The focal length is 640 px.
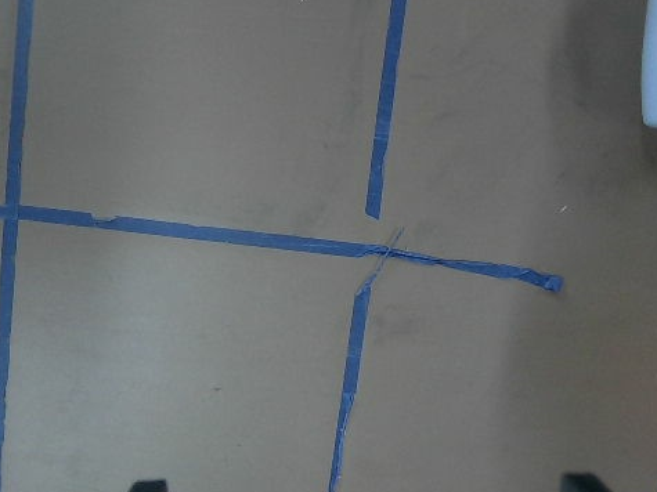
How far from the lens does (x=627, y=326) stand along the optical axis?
1.476 feet

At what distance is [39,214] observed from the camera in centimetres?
43.1

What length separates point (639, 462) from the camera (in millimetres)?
461

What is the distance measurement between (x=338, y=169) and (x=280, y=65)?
78mm

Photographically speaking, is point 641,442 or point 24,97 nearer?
point 24,97

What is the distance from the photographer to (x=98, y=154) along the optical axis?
42.8 cm

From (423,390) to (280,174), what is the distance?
18.1 cm

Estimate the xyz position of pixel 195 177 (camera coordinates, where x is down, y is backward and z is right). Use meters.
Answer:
(-0.046, -0.432, -0.089)

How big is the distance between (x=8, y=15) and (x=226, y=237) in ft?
0.663

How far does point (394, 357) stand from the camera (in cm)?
44.8

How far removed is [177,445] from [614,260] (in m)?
0.331

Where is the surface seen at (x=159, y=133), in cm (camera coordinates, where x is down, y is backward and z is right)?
(-7.5, -42.8, -11.3)

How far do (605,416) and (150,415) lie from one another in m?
0.322

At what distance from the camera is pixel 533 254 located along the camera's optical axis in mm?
443

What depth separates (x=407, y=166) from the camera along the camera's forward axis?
0.435m

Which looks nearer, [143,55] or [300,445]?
[143,55]

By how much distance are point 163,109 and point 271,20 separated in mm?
92

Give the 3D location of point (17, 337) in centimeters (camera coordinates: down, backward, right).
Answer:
(6.4, -44.0, -21.7)

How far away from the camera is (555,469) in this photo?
1.509 ft

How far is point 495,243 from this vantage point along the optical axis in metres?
0.442
